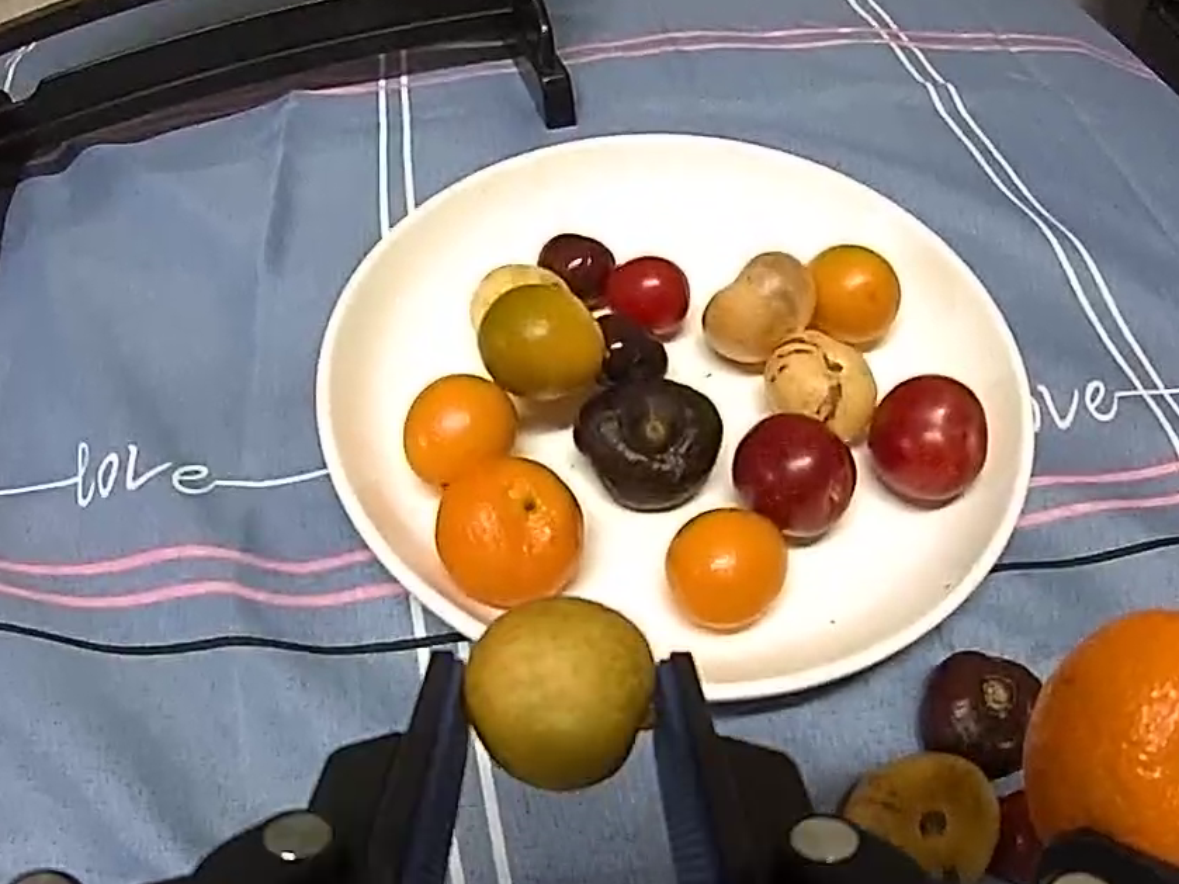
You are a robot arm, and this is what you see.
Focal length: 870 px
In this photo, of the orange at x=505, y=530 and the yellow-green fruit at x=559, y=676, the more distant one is the orange.
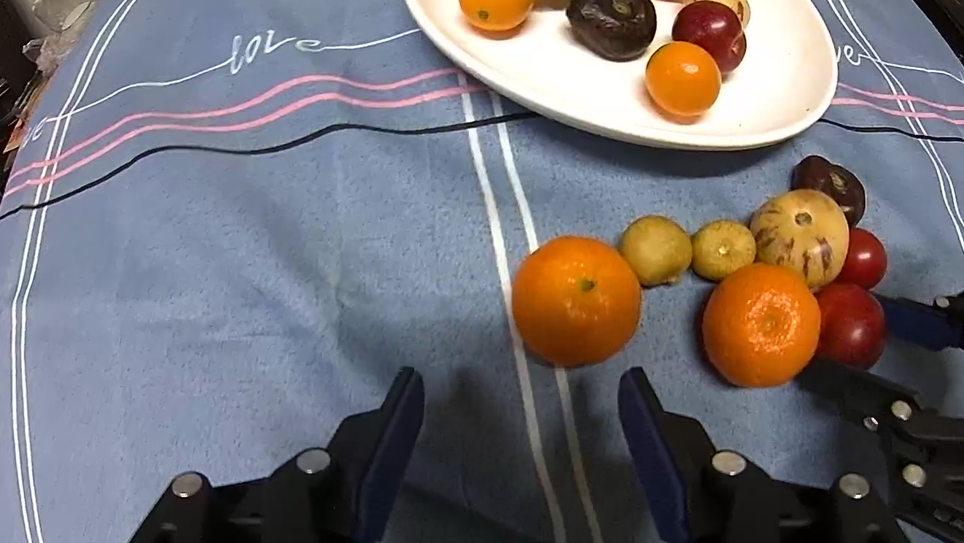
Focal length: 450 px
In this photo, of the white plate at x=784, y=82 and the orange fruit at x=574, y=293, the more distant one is the white plate.
